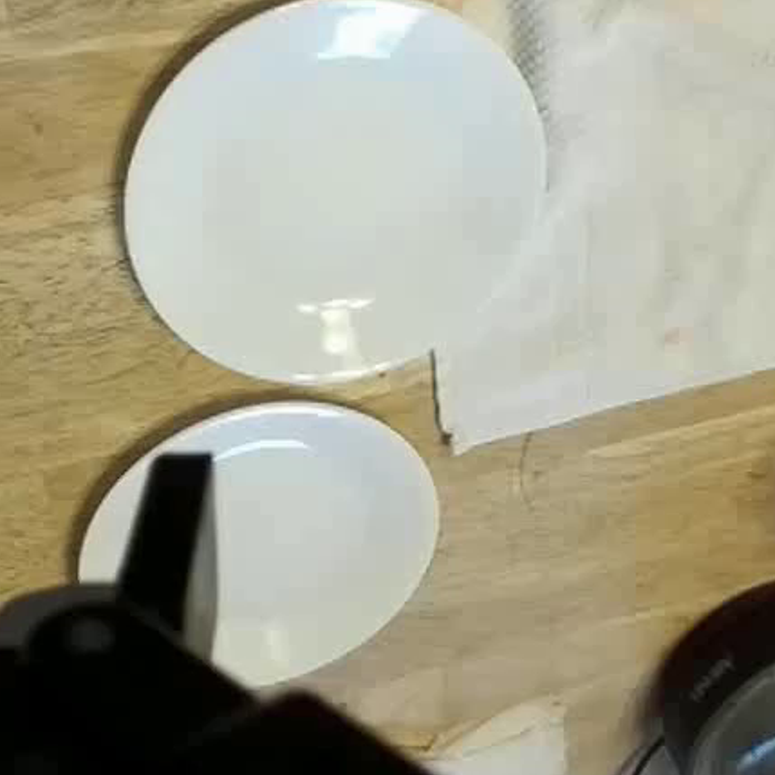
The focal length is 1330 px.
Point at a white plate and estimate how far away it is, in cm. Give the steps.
Position in the image: (338, 152)
Edges: (214, 360), (447, 11)
Size in pixels = √((447 − 214)² + (360 − 11)²) = 420 px
True size ≈ 16.9 cm
Distance from the camera = focal length × true size ÷ size in pixels = 1330 × 16.9 ÷ 420 = 53.5 cm
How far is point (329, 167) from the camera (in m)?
0.53
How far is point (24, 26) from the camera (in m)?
0.47
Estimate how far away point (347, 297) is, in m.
0.56
